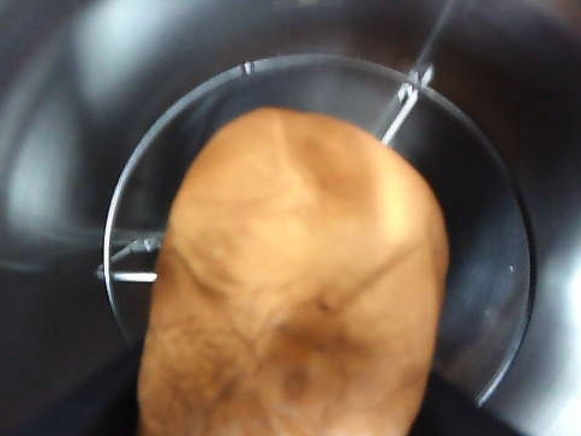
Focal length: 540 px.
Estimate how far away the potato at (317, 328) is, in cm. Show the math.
Actual size ≈ 4.8 cm
Opposite edges: (151, 302), (433, 347)
Size in the image = √((433 − 151)² + (347 − 302)²) = 286 px
Distance = focal length × actual size ÷ size in the image = 540 × 4.8 ÷ 286 = 9.1 cm
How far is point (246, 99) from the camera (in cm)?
16.9
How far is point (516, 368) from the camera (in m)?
0.152
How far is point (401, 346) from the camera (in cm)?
8.7
